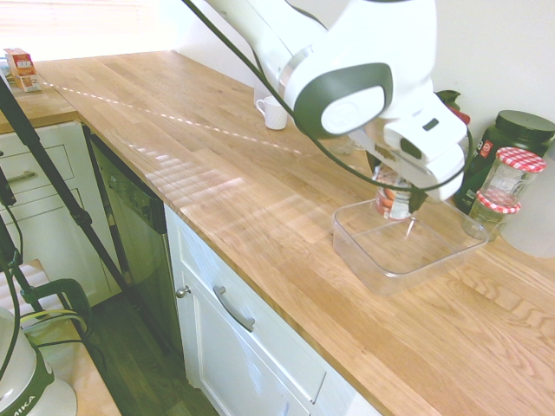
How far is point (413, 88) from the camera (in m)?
0.376
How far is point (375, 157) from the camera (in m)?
0.550
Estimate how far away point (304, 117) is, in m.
0.355
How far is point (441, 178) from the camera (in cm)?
41.7
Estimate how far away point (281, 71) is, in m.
0.376
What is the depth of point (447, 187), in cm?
43.3
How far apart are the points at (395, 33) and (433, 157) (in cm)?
14.6
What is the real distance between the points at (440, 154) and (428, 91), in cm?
7.4
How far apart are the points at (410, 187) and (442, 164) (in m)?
0.109
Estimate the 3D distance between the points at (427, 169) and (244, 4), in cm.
29.3
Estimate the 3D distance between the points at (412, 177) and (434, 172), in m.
0.061
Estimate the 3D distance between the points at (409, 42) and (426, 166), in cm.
16.6
